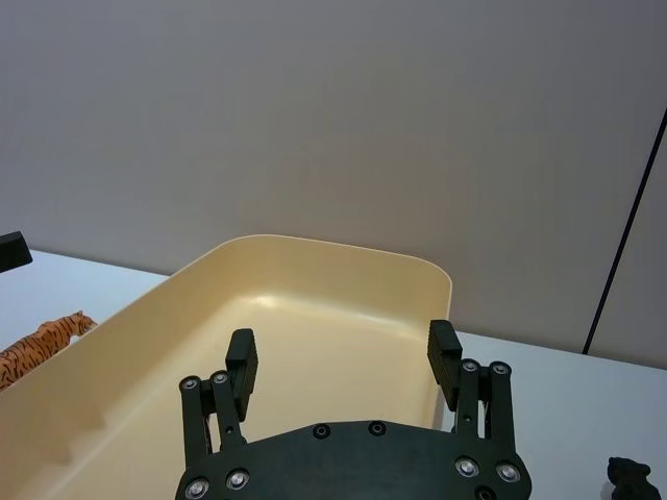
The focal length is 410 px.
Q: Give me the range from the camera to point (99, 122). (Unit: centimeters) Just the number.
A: 46.2
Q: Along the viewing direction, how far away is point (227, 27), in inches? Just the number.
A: 14.9
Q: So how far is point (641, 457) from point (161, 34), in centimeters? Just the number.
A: 56.0
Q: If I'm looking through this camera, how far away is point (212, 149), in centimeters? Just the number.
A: 44.3
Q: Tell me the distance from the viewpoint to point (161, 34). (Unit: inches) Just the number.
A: 15.6
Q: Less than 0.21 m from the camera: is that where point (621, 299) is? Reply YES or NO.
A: NO
